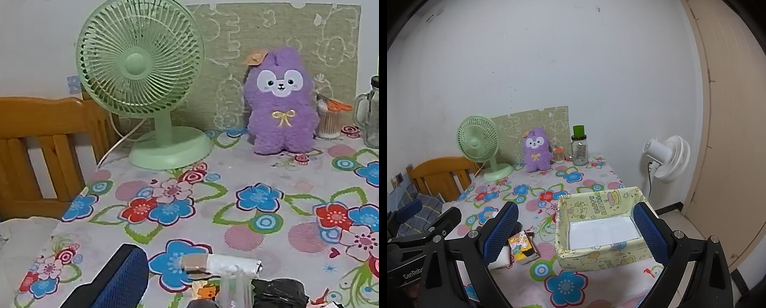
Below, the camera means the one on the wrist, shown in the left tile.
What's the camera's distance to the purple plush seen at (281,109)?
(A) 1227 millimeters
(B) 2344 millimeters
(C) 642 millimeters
C
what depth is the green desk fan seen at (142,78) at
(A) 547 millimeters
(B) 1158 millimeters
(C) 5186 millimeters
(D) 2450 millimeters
A
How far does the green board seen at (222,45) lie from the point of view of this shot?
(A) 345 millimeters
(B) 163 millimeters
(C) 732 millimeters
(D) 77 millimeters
C
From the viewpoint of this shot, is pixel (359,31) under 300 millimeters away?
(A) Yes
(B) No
B
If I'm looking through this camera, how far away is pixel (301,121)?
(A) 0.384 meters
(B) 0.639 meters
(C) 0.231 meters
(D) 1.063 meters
B
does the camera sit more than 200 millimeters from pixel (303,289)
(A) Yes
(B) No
A
